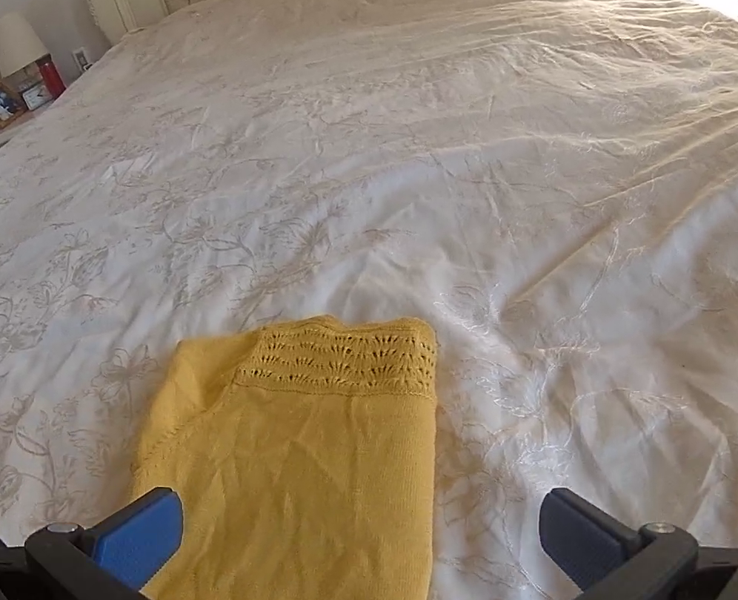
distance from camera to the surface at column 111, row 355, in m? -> It's 0.496 m away.
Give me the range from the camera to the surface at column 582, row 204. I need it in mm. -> Estimated at 509 mm.
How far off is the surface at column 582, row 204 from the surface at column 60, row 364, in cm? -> Just about 55.1 cm.
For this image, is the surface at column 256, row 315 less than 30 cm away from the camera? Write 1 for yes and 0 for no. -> 0
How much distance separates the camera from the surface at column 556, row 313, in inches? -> That's 16.6 in.
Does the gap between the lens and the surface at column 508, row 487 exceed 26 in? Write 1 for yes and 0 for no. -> 0
